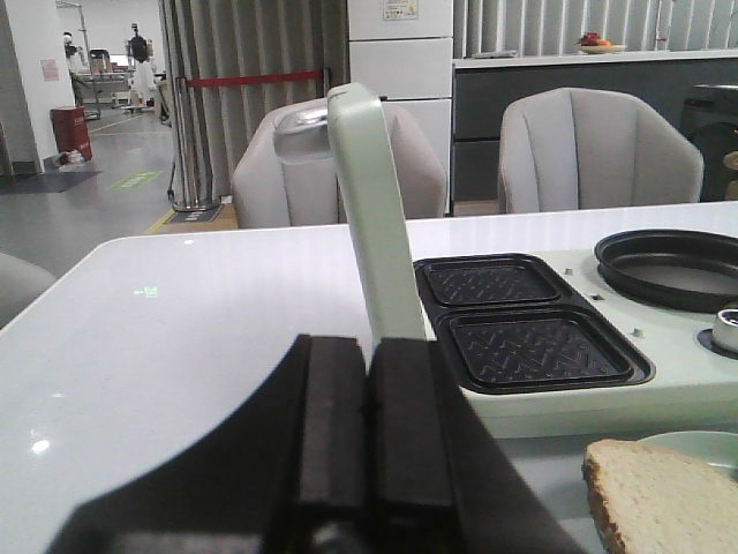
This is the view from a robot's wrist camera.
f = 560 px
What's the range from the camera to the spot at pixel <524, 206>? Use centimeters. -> 128.2cm.
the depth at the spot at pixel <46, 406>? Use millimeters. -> 465mm.
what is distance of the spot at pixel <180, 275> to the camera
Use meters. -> 0.731m.
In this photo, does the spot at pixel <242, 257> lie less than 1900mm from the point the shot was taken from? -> Yep.
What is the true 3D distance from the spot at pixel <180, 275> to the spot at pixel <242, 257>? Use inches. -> 3.6in.
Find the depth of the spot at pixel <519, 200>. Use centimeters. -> 126.9cm.
